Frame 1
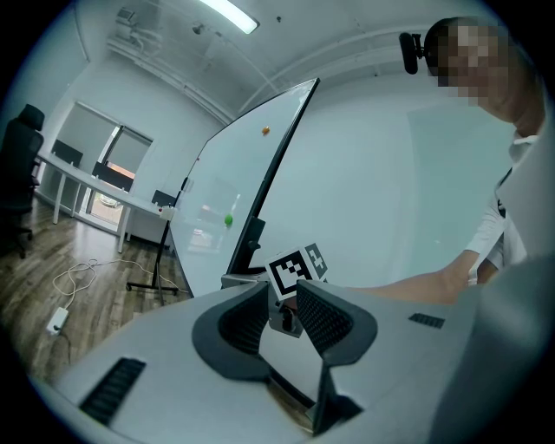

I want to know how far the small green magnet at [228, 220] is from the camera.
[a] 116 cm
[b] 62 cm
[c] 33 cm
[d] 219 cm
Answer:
[c] 33 cm
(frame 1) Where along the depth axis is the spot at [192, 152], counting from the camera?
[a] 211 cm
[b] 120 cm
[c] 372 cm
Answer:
[a] 211 cm
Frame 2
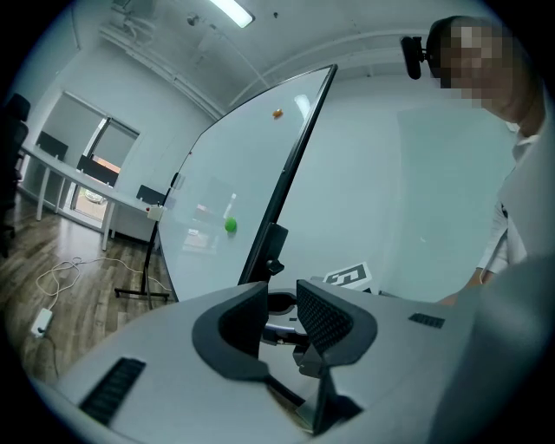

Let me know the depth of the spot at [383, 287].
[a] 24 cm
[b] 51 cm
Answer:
[b] 51 cm
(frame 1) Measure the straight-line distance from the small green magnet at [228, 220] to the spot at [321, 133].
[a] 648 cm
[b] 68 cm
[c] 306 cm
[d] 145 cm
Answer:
[d] 145 cm
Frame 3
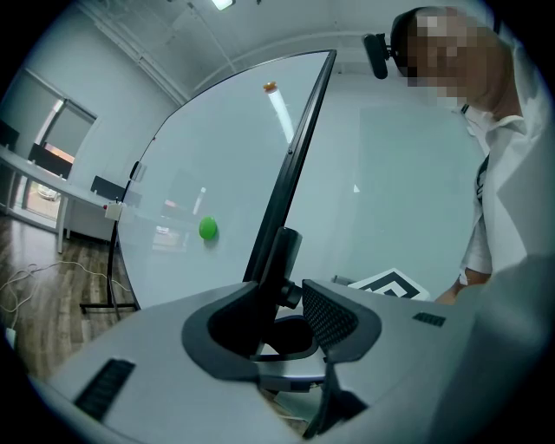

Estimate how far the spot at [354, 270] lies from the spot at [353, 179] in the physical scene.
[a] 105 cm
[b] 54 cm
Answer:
[b] 54 cm
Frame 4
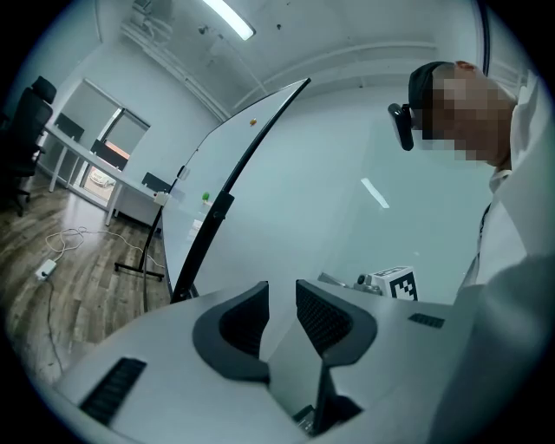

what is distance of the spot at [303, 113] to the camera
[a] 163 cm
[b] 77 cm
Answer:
[a] 163 cm
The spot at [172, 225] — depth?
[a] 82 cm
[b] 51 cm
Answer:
[b] 51 cm
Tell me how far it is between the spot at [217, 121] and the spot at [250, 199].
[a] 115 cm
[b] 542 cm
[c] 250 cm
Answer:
[c] 250 cm
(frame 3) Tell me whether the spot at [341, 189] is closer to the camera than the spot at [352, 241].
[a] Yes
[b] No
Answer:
[b] No
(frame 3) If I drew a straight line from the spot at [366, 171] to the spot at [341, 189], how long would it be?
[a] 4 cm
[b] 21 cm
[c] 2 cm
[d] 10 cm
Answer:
[b] 21 cm
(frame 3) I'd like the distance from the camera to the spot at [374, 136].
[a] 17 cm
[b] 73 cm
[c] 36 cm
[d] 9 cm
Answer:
[b] 73 cm
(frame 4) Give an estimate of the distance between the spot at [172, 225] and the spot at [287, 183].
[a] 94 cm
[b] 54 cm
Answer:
[a] 94 cm
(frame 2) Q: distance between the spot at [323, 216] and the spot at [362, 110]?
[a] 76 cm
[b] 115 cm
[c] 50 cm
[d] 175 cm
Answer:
[b] 115 cm
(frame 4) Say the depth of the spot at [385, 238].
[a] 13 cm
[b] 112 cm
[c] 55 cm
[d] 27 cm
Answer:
[c] 55 cm
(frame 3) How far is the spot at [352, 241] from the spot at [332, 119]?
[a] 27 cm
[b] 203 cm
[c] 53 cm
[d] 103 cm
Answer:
[d] 103 cm
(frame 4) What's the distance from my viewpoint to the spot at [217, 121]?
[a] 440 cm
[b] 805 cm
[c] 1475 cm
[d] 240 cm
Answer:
[d] 240 cm
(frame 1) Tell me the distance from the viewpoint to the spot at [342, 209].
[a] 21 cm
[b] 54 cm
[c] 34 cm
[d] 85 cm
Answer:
[d] 85 cm
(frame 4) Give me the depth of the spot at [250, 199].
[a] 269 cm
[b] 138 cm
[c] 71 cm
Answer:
[b] 138 cm
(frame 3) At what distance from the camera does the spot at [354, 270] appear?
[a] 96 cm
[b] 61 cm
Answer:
[b] 61 cm
